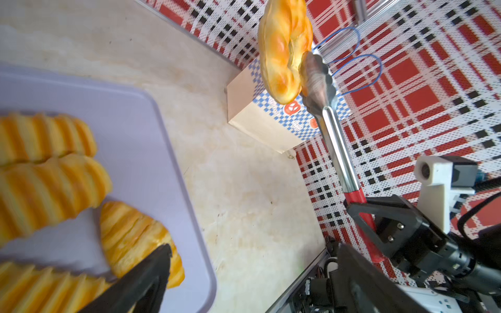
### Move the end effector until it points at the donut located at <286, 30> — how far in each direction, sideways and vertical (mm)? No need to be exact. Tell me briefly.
Translate 31mm to the right and 110mm up.

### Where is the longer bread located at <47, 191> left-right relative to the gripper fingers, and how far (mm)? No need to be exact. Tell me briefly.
It comes to 195mm to the left.

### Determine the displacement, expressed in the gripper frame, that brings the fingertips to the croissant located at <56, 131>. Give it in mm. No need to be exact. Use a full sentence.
The fingertips need to go 220mm to the left, 21mm up and 129mm forward.

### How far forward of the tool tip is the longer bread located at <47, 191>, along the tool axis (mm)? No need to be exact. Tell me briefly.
Still 76mm.

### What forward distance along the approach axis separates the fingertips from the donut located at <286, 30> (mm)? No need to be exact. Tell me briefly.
Estimated 128mm.

